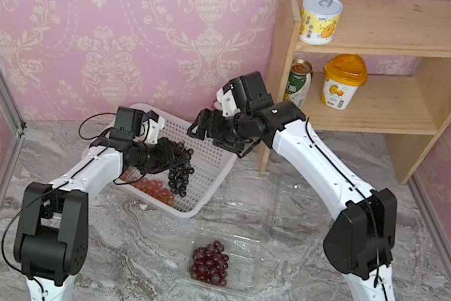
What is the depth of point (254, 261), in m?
0.944
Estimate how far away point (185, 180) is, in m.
0.983
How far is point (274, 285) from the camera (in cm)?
90.7
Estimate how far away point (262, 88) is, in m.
0.750
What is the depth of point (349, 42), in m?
0.777
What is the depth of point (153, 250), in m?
0.963
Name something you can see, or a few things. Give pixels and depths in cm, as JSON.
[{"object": "yellow lidded cup", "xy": [344, 74], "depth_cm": 89.6}, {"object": "yellow can white lid", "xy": [320, 18], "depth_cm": 73.2}]
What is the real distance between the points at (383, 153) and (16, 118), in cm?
111.8
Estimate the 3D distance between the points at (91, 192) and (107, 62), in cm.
55.8
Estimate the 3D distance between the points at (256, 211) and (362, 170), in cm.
34.7
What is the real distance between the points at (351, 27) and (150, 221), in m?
0.643
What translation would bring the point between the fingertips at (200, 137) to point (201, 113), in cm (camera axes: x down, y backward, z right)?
-4.6, 8.5, -0.2
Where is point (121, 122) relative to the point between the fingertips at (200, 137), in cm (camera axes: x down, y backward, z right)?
-2.6, 10.7, -17.0
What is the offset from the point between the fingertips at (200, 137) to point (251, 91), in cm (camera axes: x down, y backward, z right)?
-7.6, 19.2, 8.8
